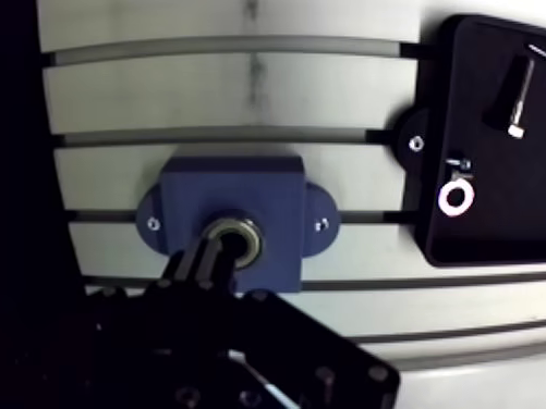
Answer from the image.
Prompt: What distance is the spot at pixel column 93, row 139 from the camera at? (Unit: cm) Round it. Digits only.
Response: 23

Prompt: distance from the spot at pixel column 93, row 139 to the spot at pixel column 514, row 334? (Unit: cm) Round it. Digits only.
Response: 35

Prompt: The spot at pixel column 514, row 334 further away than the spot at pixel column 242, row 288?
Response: yes

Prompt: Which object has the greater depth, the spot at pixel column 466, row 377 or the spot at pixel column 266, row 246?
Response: spot at pixel column 466, row 377

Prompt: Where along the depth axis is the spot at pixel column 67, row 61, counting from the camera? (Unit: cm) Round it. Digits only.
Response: 21

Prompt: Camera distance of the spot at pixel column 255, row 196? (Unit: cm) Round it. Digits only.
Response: 21

